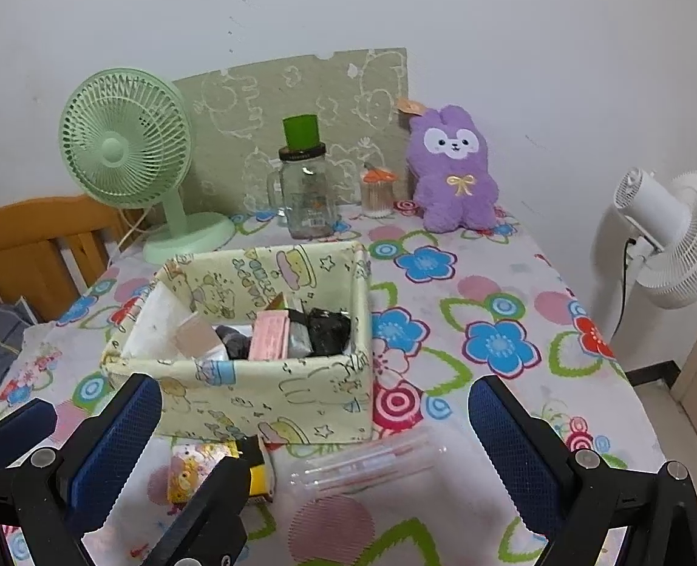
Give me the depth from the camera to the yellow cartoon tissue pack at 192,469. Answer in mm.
I'd estimate 230 mm.
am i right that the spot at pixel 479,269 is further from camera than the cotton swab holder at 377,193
No
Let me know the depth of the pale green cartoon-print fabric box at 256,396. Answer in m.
Close to 0.23 m.
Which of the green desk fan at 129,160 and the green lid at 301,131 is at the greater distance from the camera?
The green lid, it's more distant.
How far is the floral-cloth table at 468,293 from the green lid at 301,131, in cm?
That's roughly 32 cm.
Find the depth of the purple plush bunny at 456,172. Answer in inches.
Its depth is about 21 in.
